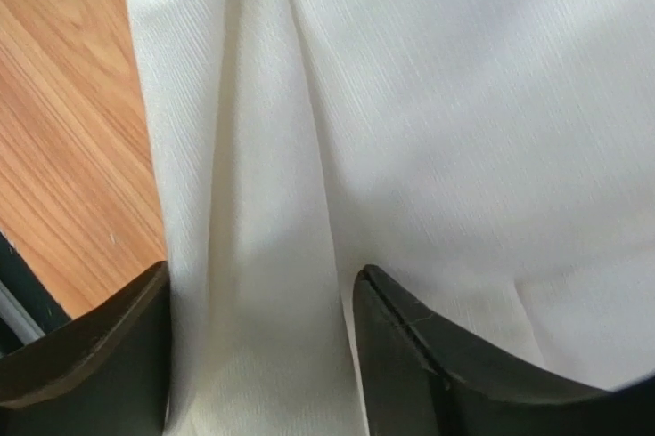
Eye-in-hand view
Prompt: How far to the side of the end effector does the napkin at pixel (576,91) lie? Measure in centimeters. A rough figure will do. Count left as positive.
Response: -7

Prompt: So how far away from us is the napkin at pixel (576,91) in this picture? Measure in centimeters. A rough figure will do.
Response: 12

